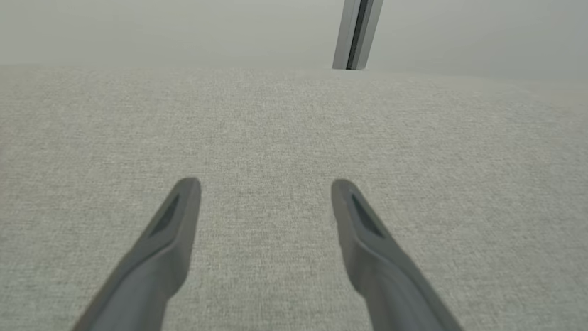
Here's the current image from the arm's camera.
Can you see whether the spot at pixel x=487, y=292 or the spot at pixel x=388, y=110 is farther from the camera? The spot at pixel x=388, y=110
the depth at the spot at pixel x=543, y=68? A rough figure will do. Approximately 30 in
Which is closer: the spot at pixel x=188, y=199, the spot at pixel x=393, y=96? The spot at pixel x=188, y=199
how far is it the spot at pixel x=388, y=110 to the spot at pixel x=188, y=199
A rough figure will do. Approximately 9 in
Guess how far the spot at pixel x=444, y=57 is from the lens. A rough figure will do. Approximately 28 in
Does the spot at pixel x=518, y=118 sit beyond the 17 in mark from the camera? (Y/N) N
What's the spatial distance between the spot at pixel x=487, y=292 and the spot at pixel x=444, y=57? A rough figure will do. Approximately 26 in
